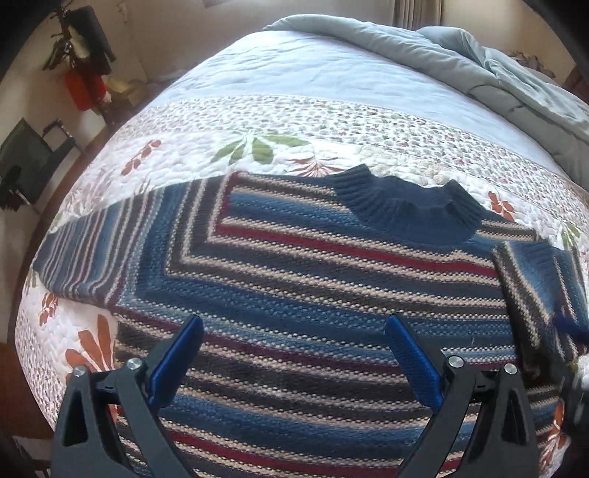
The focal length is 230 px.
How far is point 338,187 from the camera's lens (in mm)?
239

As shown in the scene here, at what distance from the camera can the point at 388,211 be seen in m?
0.218

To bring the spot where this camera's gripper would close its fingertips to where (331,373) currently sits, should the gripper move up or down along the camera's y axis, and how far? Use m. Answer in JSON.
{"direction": "down", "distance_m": 0.060}

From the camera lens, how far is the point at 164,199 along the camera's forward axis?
245 millimetres

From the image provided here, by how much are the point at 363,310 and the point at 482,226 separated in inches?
7.33

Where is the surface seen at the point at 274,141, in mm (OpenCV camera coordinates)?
(-30, -161, 308)

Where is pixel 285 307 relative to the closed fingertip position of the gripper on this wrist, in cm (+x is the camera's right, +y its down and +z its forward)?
(-0.7, 1.2, 5.1)

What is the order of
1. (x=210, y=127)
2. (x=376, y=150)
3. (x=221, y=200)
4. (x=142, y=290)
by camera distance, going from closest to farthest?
(x=142, y=290) → (x=221, y=200) → (x=376, y=150) → (x=210, y=127)

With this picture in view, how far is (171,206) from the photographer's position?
0.779ft

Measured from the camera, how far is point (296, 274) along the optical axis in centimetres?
19.5

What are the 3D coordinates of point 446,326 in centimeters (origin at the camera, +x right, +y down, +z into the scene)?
(13.3, 6.7, 15.8)

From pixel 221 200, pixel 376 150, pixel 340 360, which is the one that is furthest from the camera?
pixel 376 150

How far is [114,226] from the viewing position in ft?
0.787

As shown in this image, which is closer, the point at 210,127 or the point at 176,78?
the point at 210,127

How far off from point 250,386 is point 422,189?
27.0cm

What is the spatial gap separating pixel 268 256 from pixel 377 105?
393 mm

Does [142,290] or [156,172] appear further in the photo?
[156,172]

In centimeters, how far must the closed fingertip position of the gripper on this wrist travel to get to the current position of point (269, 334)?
5.6

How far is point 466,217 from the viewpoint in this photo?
8.16 inches

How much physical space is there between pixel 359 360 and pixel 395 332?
0.069 meters

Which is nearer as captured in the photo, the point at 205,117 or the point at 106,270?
the point at 106,270

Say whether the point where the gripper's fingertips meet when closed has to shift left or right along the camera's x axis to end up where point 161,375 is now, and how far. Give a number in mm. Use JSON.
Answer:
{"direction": "left", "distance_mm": 50}

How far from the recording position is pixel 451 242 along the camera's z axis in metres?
0.194

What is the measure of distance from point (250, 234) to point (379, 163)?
0.197m

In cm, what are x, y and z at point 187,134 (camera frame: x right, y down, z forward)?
(-19.3, -20.8, 33.8)

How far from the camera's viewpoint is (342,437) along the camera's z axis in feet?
0.417

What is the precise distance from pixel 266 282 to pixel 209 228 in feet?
0.280
